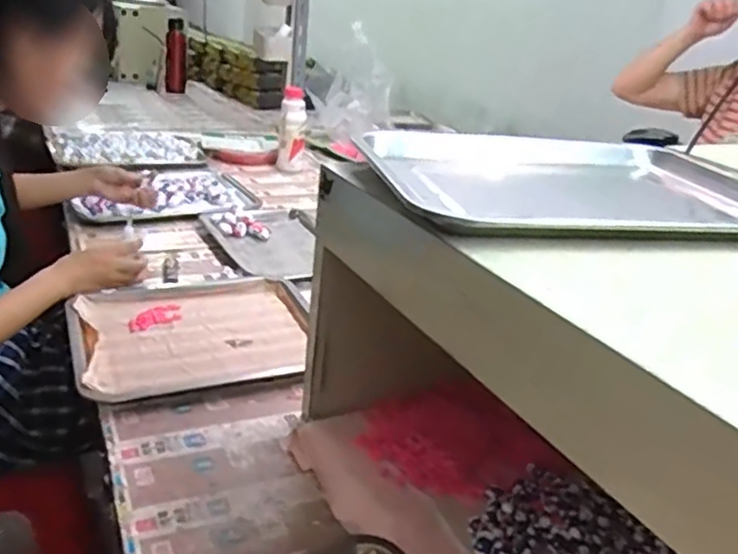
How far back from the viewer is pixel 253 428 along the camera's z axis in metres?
0.69

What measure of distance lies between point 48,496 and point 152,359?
637 millimetres

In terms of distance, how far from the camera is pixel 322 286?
63.2 cm

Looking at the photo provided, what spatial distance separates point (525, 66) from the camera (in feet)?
7.87

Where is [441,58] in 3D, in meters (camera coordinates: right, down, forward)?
(0.239, -0.725, 2.244)

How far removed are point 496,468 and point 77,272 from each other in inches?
23.85

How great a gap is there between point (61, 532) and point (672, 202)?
1.18m

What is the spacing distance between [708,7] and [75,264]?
1.25 meters

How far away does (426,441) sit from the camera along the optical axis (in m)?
0.67

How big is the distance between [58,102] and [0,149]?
11.3 centimetres

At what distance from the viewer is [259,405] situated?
729 millimetres

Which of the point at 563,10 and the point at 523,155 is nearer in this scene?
the point at 523,155

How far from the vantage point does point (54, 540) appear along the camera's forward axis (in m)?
1.24

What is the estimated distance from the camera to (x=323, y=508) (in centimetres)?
60.0

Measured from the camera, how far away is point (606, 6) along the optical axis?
7.683 feet

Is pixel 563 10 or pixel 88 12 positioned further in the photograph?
pixel 563 10

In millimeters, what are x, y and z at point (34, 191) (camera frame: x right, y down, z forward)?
(-591, -151, 1154)

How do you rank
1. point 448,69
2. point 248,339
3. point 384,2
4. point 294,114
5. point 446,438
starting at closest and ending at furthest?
1. point 446,438
2. point 248,339
3. point 294,114
4. point 384,2
5. point 448,69

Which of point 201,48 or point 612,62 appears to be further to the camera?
point 201,48

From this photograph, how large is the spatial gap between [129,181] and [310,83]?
774 mm

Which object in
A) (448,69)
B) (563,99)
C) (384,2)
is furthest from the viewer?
(563,99)

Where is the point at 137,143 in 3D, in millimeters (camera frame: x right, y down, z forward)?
(-568, -329, 1622)

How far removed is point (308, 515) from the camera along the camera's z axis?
23.38 inches
